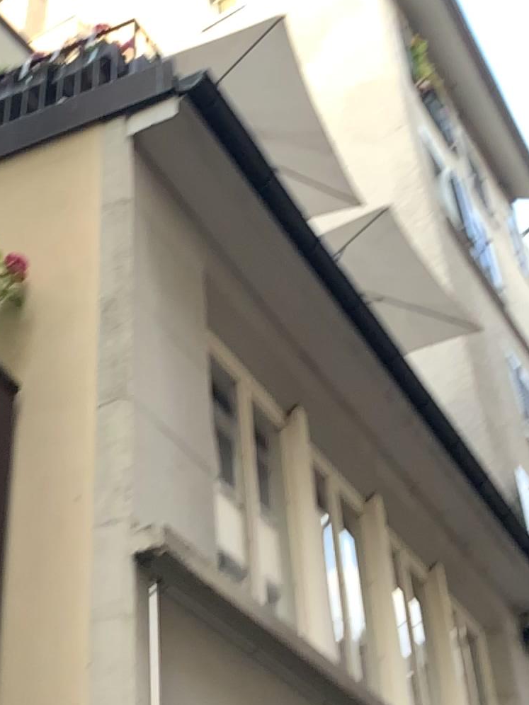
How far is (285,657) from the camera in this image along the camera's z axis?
16.3 ft

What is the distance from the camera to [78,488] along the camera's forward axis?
4251 millimetres

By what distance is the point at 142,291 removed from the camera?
15.9 ft

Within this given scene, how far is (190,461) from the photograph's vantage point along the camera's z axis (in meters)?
4.85

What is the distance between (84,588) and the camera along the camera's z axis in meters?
3.99

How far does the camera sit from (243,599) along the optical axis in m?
4.67
